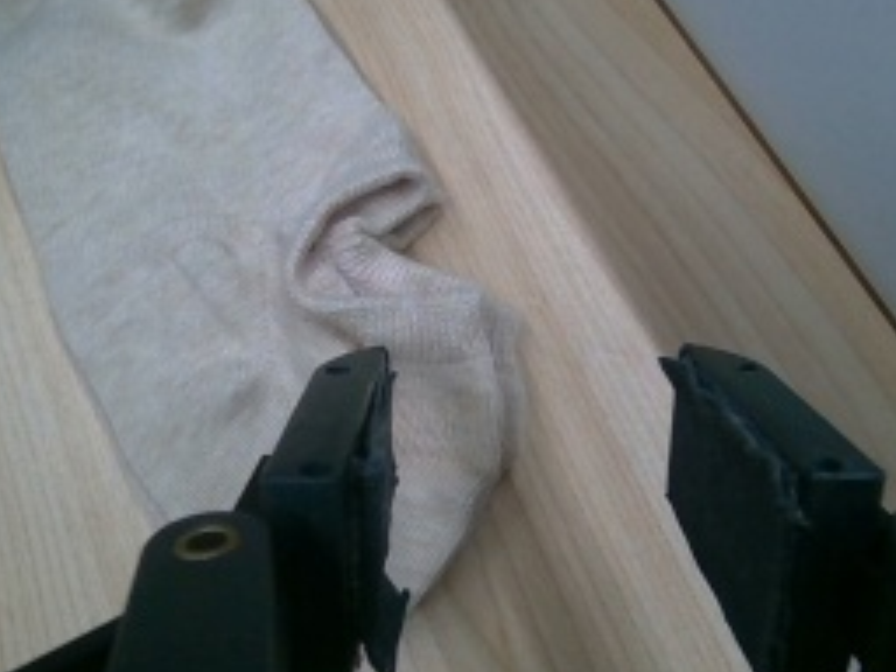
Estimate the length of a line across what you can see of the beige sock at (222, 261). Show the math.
Real span ~ 8.7 cm
Endpoints: (71, 349), (410, 153)
Span in pixels = sqrt((410 - 71)**2 + (349 - 153)**2) = 392 px
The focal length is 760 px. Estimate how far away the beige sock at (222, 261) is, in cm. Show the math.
Distance = focal length * real span / span in pixels = 760 * 8.7 / 392 = 16.9 cm
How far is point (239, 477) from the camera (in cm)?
15.4
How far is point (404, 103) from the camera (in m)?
0.179
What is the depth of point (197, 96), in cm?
18.3
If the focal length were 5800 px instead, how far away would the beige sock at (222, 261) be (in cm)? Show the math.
Distance = focal length * real span / span in pixels = 5800 * 8.7 / 392 = 128.7 cm
